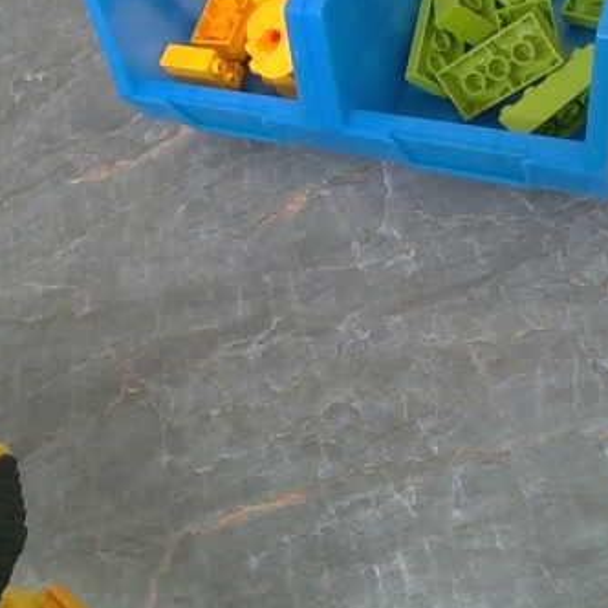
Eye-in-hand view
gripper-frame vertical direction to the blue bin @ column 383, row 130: down
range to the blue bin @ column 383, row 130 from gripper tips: 11.5 in
